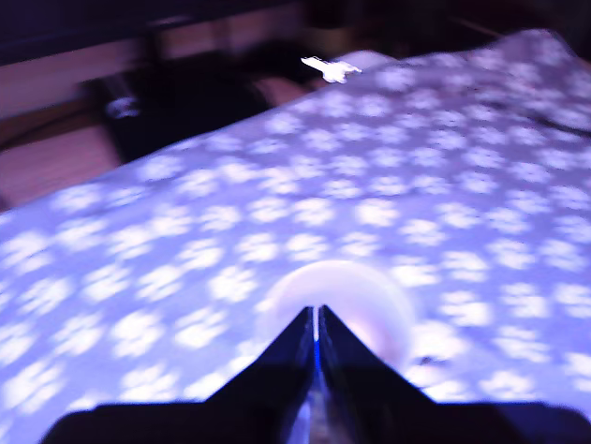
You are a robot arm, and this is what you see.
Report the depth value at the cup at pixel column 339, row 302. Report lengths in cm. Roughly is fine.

27 centimetres

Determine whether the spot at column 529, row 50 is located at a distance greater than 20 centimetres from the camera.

Yes

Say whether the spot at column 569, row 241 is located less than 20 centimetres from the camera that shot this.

No

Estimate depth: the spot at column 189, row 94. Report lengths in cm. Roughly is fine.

51 centimetres

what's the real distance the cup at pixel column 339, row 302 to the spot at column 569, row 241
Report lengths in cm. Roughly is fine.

23 centimetres

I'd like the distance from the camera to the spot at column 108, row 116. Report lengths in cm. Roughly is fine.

48 centimetres

